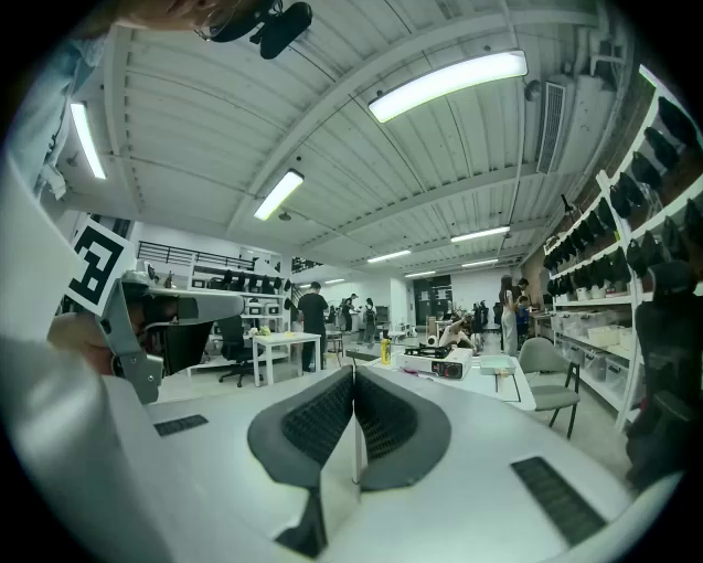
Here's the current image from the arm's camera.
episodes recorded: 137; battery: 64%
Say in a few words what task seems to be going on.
Handling a gripper in a workshop
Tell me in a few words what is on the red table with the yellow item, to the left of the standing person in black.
That table is white, not red.
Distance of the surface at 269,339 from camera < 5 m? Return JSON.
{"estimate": true}
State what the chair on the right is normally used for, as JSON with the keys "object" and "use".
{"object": "chair", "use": "sitting on"}
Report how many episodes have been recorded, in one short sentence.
137 episodes have been recorded.
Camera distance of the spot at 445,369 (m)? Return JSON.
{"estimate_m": 0.63}
